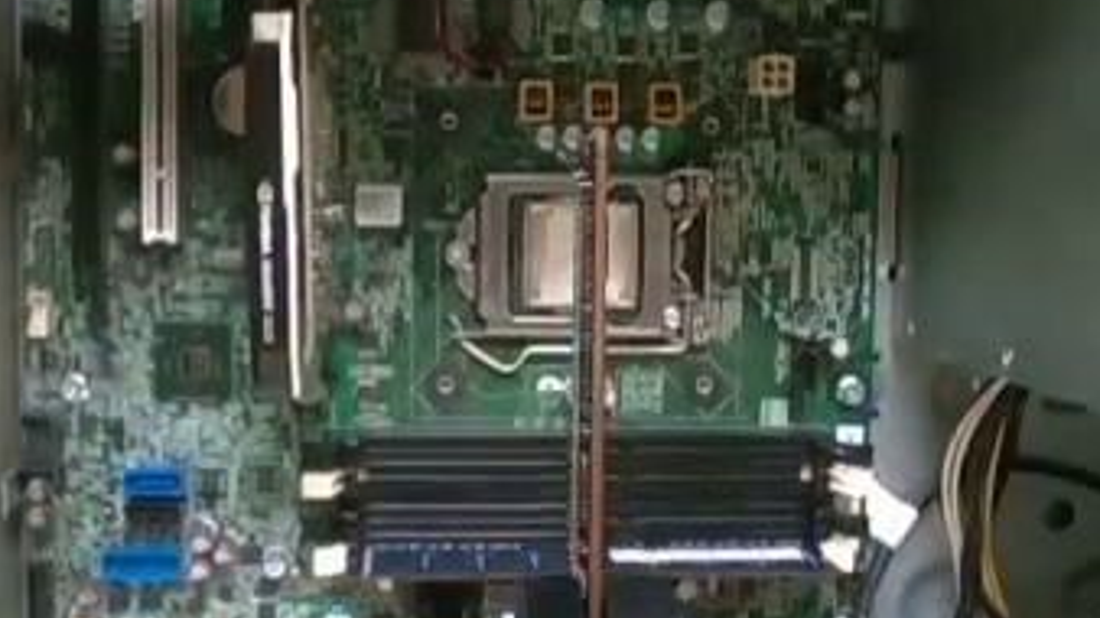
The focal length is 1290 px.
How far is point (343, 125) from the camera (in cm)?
36.5
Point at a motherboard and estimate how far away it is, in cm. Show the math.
Position in the image: (447, 34)
Opposite edges: (22, 230), (875, 235)
Span in pixels = sqrt((875 - 22)^2 + (235 - 230)^2) = 853 px
True span: about 24.4 cm
Distance from the camera = focal length * true span / span in pixels = 1290 * 24.4 / 853 = 36.9 cm
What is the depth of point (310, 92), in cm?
30.0
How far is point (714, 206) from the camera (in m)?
0.370
